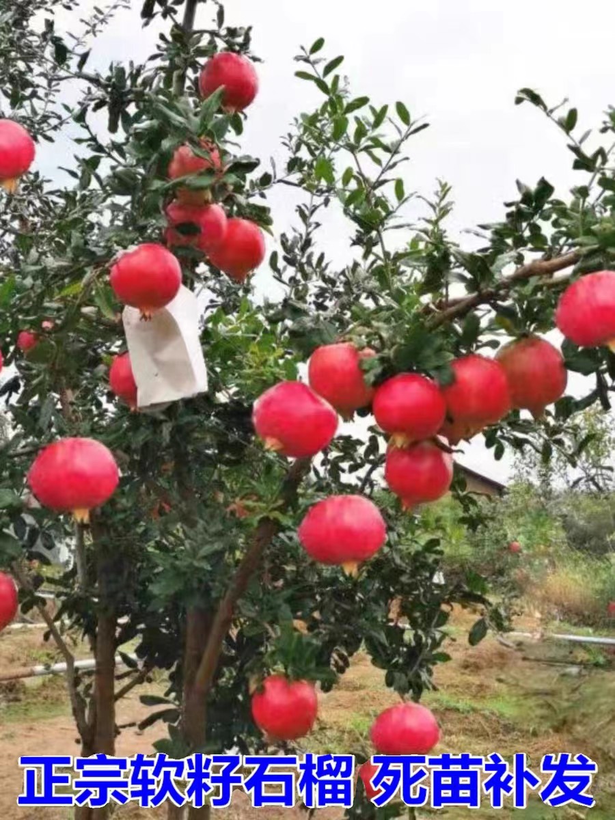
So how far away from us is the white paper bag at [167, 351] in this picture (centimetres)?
169.5 cm

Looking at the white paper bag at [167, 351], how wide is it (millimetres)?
90 mm

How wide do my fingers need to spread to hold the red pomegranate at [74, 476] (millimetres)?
98 mm

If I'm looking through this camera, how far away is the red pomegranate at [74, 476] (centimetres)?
160.2 cm

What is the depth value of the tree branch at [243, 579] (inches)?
70.6 in

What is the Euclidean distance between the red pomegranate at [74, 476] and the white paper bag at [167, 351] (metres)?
0.204 m

